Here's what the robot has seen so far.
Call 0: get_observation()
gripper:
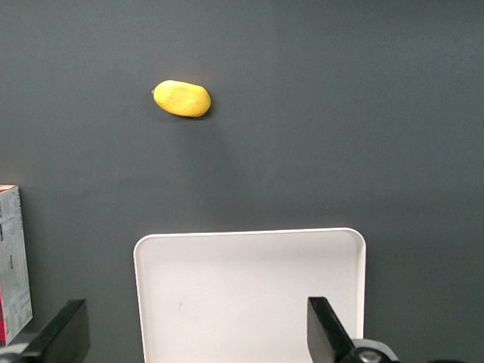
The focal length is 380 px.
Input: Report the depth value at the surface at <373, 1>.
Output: Approximately 55.5 cm.
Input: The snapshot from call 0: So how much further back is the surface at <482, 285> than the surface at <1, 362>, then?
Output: Approximately 54.5 cm.
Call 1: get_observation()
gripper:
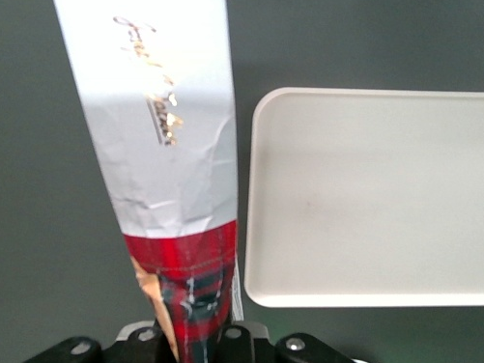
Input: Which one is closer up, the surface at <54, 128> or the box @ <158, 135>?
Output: The box @ <158, 135>.
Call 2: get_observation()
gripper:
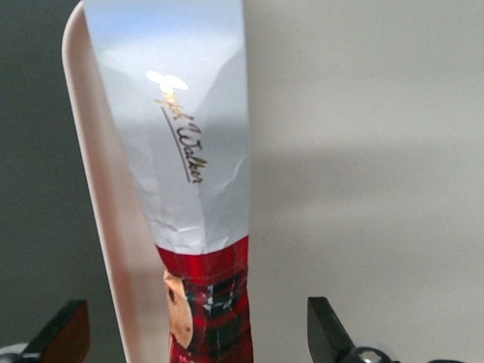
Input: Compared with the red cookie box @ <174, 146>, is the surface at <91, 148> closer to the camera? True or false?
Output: False.
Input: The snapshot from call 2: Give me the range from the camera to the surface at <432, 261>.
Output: Approximately 23.6 cm.
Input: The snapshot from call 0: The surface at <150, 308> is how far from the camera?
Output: Approximately 63.6 cm.
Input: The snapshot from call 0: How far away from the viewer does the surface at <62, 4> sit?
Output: Approximately 54.1 cm.
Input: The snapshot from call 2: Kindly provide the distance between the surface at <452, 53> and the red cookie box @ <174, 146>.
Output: Approximately 16.6 cm.
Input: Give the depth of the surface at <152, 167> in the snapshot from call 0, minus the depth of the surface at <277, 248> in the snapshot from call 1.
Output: 13.5 cm.
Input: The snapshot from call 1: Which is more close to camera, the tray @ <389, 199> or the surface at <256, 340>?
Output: The surface at <256, 340>.
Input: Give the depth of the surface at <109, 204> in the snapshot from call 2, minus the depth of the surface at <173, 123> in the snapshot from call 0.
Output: -38.1 cm.
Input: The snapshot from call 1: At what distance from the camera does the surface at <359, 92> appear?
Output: Approximately 39.2 cm.
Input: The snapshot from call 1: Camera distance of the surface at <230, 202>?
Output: Approximately 9.9 cm.
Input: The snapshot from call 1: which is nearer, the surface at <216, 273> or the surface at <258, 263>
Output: The surface at <216, 273>.
